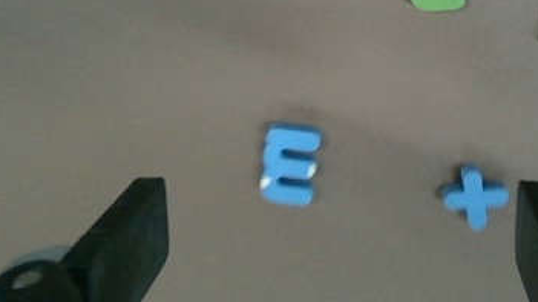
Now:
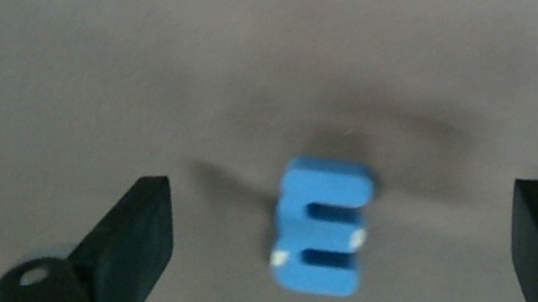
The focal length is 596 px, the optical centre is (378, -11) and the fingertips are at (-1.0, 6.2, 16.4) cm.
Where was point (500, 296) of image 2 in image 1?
[400, 207]
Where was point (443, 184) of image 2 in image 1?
[365, 138]
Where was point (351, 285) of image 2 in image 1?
[309, 198]
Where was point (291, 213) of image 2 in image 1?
[272, 156]
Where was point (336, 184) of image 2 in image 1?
[299, 138]
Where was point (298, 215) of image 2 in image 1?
[275, 156]
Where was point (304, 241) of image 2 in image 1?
[279, 172]
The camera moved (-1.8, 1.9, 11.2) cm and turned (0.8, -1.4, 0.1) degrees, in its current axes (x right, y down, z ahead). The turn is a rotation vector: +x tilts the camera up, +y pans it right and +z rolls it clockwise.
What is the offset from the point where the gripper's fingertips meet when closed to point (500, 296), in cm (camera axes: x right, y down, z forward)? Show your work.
In image 1: (400, 207)
Lens distortion: small
Corrected for the turn = (400, 207) rotated by (-0.8, 1.4, -0.1) degrees = (415, 217)
Disparity in x = 415 - 500 = -85 px
Pixels from centre = 415 - 378 = 37 px
Depth = (focal length × move right - pixels from centre × move ahead) / disparity = (596 × (-1.8) - 37 × 11.2) / (-85) = (-1072.8 - 414.4) / (-85) = -1487.2 / (-85) = 17.5 cm
Right of the camera = (x - centre x) × depth / focal length = (500 - 378) × 17.5 / 596 = 3.6 cm
Down from the camera = (y - centre y) × depth / focal length = (296 - (-11)) × 17.5 / 596 = 9.0 cm
From the fingertips = (right, down, depth) - fingertips = (3.6, 9.0, 17.5) - (-1.0, 6.2, 16.4) = (4.6, 2.8, 1.1) cm
Between the fingers? no
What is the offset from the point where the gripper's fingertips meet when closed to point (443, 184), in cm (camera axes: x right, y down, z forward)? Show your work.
In image 1: (365, 138)
Lens distortion: small
Corrected for the turn = (365, 138) rotated by (-0.8, 1.4, -0.1) degrees = (380, 147)
Disparity in x = 380 - 443 = -63 px
Pixels from centre = 380 - 378 = 2 px
Depth = (focal length × move right - pixels from centre × move ahead) / disparity = (596 × (-1.8) - 2 × 11.2) / (-63) = (-1072.8 - 22.4) / (-63) = -1095.2 / (-63) = 17.4 cm
Right of the camera = (x - centre x) × depth / focal length = (443 - 378) × 17.4 / 596 = 1.9 cm
Down from the camera = (y - centre y) × depth / focal length = (184 - (-11)) × 17.4 / 596 = 5.7 cm
From the fingertips = (right, down, depth) - fingertips = (1.9, 5.7, 17.4) - (-1.0, 6.2, 16.4) = (2.9, -0.5, 1.0) cm
Between the fingers? maybe
